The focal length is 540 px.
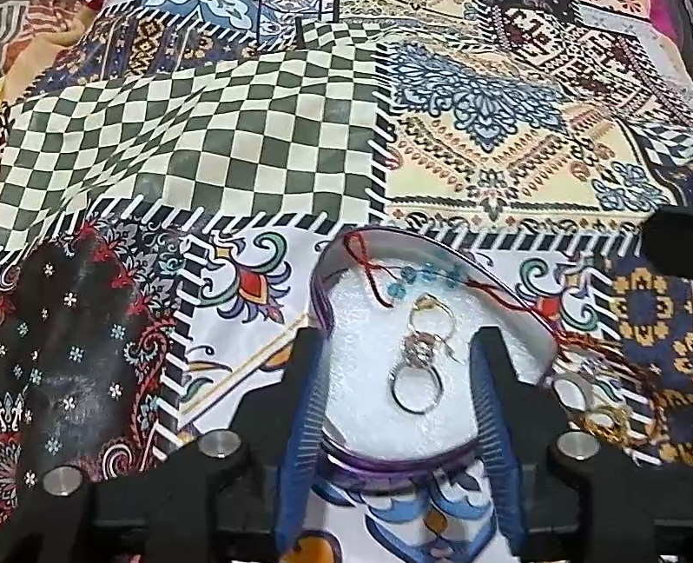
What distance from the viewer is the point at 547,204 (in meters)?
0.260

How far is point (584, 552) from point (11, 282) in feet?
0.915

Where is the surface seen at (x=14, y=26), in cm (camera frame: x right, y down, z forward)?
(-57.2, -39.5, 69.1)

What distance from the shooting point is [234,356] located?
0.707ft

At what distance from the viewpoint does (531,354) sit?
197 mm

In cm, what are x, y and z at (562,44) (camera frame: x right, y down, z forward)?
(25.0, -27.3, 54.1)

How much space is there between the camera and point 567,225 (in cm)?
25.7

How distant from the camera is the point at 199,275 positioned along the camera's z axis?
231mm

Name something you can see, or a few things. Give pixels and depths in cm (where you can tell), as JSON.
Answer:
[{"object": "bedspread", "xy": [191, 136], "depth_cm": 25.2}, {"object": "red thread", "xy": [373, 292]}, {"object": "heart-shaped box", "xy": [351, 405], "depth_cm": 18.7}]

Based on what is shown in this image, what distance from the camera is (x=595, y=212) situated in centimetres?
25.8

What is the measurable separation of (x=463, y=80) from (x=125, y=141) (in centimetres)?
21.3

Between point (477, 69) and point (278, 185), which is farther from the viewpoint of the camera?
point (477, 69)

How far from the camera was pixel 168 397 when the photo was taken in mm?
201

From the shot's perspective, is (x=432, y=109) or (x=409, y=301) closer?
(x=409, y=301)

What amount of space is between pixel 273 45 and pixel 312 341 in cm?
42.8

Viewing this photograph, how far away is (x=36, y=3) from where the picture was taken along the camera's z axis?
27.96 inches

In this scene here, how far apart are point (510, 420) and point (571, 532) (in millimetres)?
26

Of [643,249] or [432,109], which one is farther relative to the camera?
[432,109]
